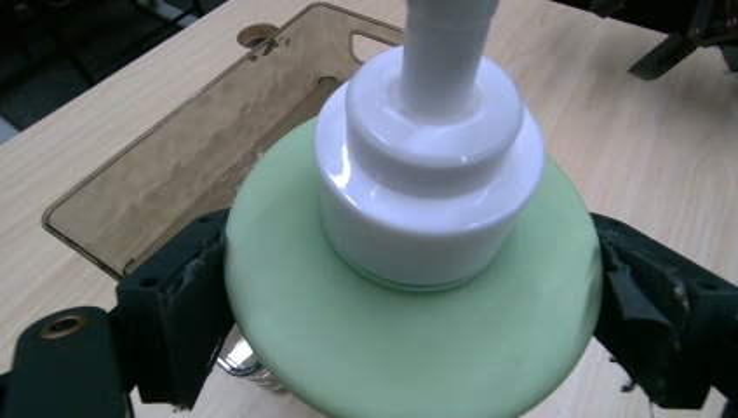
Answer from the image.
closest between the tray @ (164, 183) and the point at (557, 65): The tray @ (164, 183)
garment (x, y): Garment not found
